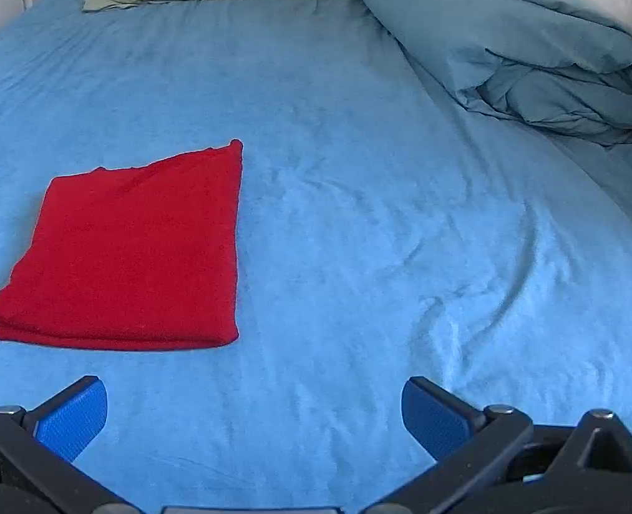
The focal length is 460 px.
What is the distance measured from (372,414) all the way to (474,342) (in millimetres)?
134

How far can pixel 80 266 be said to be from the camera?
16.91 inches

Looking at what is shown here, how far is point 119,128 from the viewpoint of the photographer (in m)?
0.71

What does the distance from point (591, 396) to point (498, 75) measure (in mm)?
595

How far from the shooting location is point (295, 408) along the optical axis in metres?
0.37

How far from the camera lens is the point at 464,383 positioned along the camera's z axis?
396 mm

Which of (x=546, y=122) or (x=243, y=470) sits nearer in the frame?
(x=243, y=470)

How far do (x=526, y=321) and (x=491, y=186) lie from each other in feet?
0.83

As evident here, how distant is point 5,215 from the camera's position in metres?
0.53

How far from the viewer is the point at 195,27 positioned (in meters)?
1.15

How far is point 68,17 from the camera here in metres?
1.29

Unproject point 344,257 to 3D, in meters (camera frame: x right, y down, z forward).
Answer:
(0.032, 0.000, 0.516)

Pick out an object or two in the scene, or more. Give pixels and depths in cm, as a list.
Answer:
- rolled duvet (525, 30): 71.4 cm

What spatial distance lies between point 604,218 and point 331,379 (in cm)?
48.6

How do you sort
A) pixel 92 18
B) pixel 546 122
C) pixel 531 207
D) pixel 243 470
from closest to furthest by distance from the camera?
pixel 243 470 < pixel 531 207 < pixel 546 122 < pixel 92 18

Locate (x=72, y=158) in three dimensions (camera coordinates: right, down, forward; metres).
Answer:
(-0.370, -0.157, 0.633)

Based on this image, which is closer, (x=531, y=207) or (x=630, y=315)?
(x=630, y=315)

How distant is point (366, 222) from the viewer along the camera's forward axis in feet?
1.86
